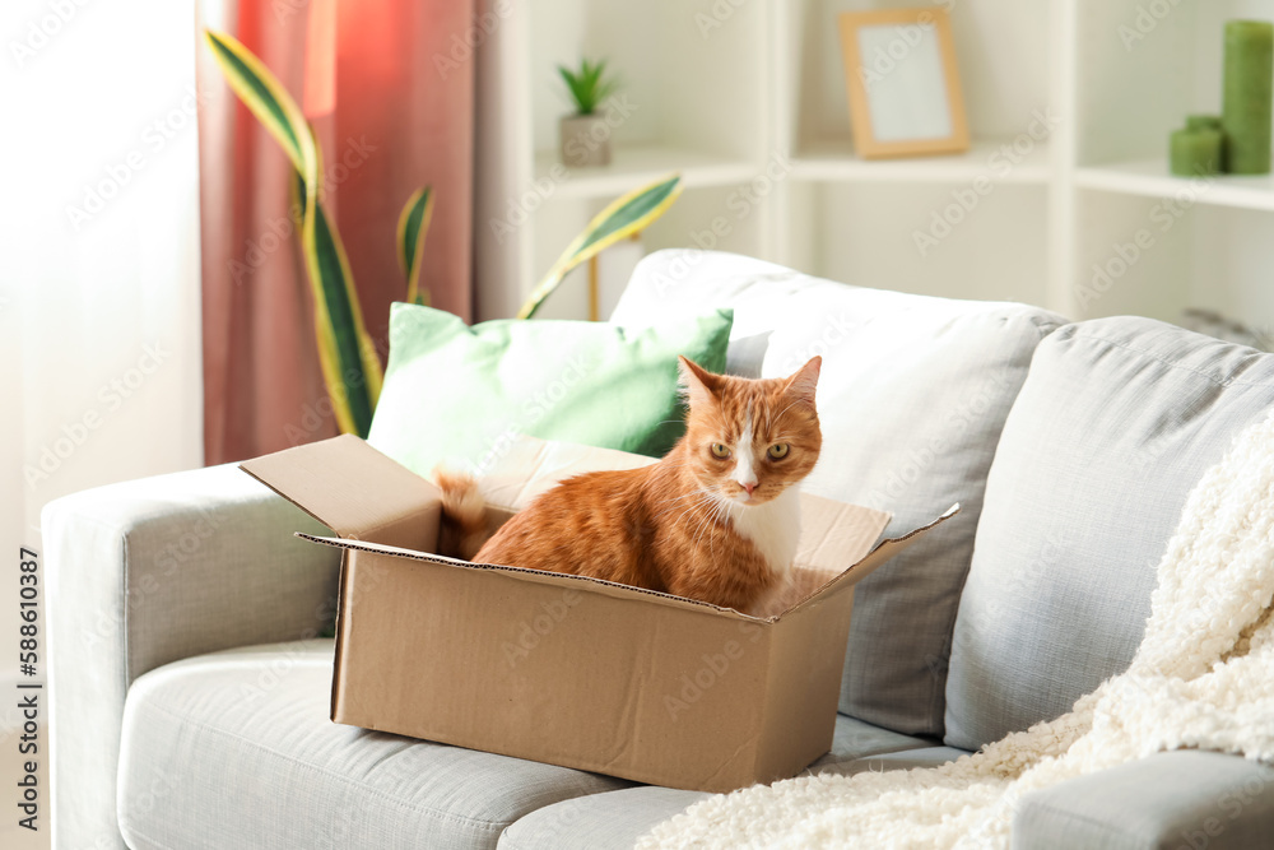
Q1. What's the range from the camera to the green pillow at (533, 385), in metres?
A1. 1.96

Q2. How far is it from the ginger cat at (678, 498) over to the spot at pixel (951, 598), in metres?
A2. 0.27

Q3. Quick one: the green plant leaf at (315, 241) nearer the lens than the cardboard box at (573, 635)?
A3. No.

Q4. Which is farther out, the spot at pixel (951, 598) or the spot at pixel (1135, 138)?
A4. spot at pixel (1135, 138)

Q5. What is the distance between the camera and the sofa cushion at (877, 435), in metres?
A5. 1.81

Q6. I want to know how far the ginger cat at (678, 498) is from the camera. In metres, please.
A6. 1.64

